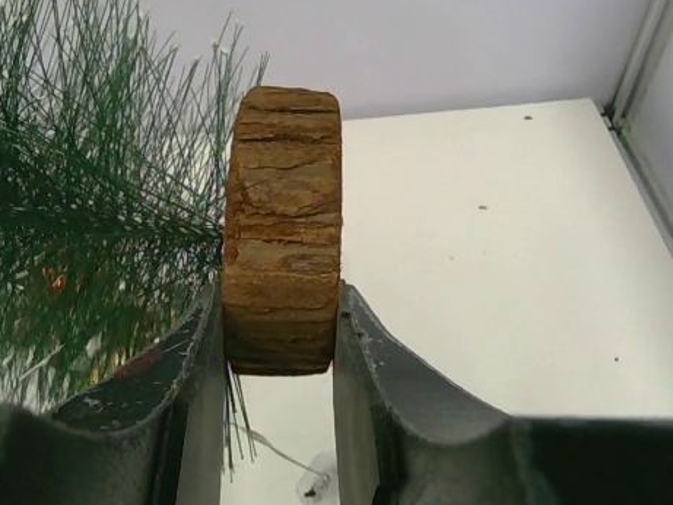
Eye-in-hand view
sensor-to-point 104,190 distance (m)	0.155
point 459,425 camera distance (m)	0.068
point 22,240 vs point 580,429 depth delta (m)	0.117
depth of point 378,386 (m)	0.085
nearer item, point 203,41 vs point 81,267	point 81,267
